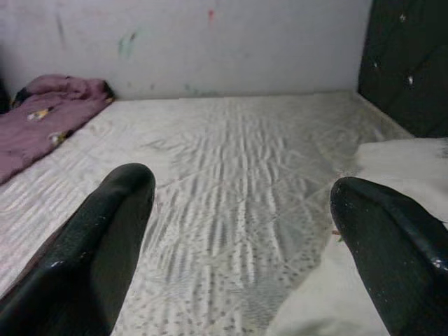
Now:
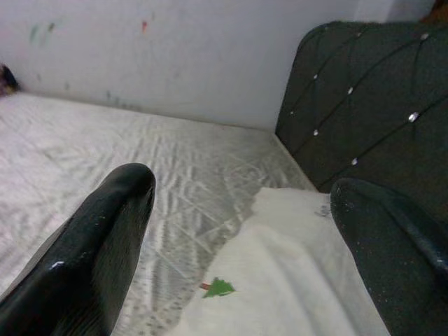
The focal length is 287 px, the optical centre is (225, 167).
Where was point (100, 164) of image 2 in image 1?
[199, 148]
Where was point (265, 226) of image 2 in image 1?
[382, 174]
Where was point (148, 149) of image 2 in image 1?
[236, 128]
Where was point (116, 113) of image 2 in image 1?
[198, 102]
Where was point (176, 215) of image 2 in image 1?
[280, 182]
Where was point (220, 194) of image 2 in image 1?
[316, 158]
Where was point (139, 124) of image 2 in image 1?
[221, 108]
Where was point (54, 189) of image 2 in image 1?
[170, 173]
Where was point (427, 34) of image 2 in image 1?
out of view
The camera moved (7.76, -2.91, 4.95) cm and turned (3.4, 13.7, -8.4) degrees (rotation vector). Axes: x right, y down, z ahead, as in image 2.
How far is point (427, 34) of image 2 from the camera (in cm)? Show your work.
In image 1: out of view, so can't triangulate
Depth ≈ 65.0 cm
